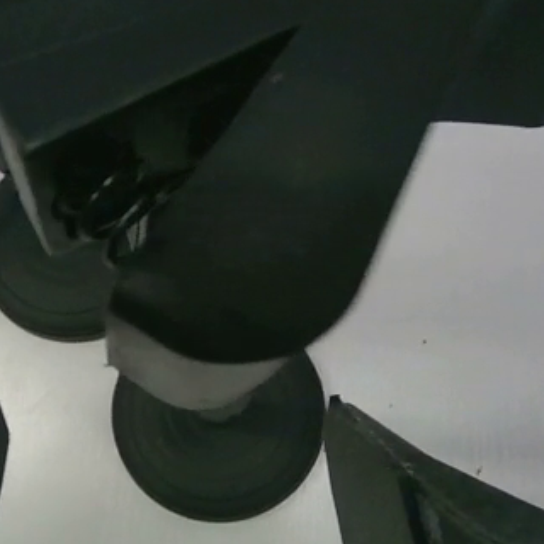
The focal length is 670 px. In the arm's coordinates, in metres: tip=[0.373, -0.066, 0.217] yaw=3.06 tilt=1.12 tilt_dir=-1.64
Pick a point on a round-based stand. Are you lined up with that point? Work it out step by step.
Round-based stand: pixel (215, 466)
Going straight down, the gripper lands at: (190, 465)
Offset right in the picture: about 0.012 m
Offset up in the picture: about -0.001 m
Picture right, in the arm's axes = (cos(yaw), sin(yaw)) = (cos(3.06), sin(3.06)) = (-0.997, 0.082)
Picture up, in the arm's axes = (-sin(yaw), cos(yaw)) = (-0.082, -0.997)
Move = offset right * picture right + offset up * picture up = 0.012 * (-0.997, 0.082) + (-0.001) * (-0.082, -0.997) = (-0.012, 0.002) m
Goal = tip + move = (0.373, -0.066) + (-0.012, 0.002) = (0.361, -0.064) m
Length of the move = sqrt((-0.012)^2 + 0.002^2) = 0.012 m
Lined up (within 0.02 m)? 0.012 < 0.02, so yes
